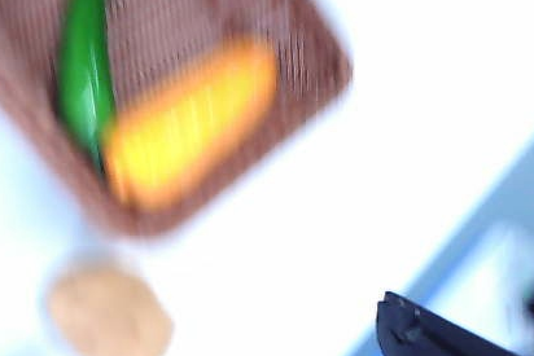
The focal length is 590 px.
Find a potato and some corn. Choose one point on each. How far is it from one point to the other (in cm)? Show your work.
Potato: pixel (110, 319), depth ≈ 38.9 cm
Corn: pixel (192, 123), depth ≈ 36.3 cm
Gap in the image plane ≈ 13.7 cm
Depth gap = 38.9 - 36.3 = 2.6 cm
Straight-line distance = sqrt(gap in the image plane^2 + depth gap^2) = sqrt(13.7^2 + 2.6^2) = 13.9 cm
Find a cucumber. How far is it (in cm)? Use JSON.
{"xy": [88, 52], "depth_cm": 36.3}
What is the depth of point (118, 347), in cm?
38.6
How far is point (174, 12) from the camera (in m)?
0.423
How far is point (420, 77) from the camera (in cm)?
57.5
